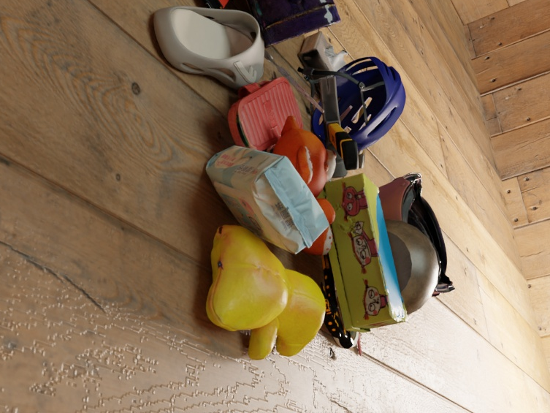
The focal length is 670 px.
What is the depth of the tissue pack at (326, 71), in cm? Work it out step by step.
Opposite edges: (304, 38), (340, 121)
Real size parallel to the image plane ≈ 18.4 cm
Size in pixels = √((340 − 304)² + (121 − 38)²) = 90 px
Distance = focal length × real size ÷ size in pixels = 670 × 18.4 ÷ 90 = 137.0 cm
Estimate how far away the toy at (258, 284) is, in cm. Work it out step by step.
Opposite edges: (211, 248), (318, 332)
Real size parallel to the image plane ≈ 16.8 cm
Size in pixels = √((318 − 211)² + (332 − 248)²) = 136 px
Distance = focal length × real size ÷ size in pixels = 670 × 16.8 ÷ 136 = 82.8 cm
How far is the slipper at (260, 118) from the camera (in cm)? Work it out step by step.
Opposite edges: (227, 117), (302, 117)
Real size parallel to the image plane ≈ 11.0 cm
Size in pixels = 302 − 227 = 75 px
Distance = focal length × real size ÷ size in pixels = 670 × 11.0 ÷ 75 = 98.3 cm
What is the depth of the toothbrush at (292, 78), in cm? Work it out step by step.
Opposite edges: (264, 51), (322, 112)
Real size parallel to the image plane ≈ 13.8 cm
Size in pixels = √((322 − 264)² + (112 − 51)²) = 84 px
Distance = focal length × real size ÷ size in pixels = 670 × 13.8 ÷ 84 = 110.1 cm
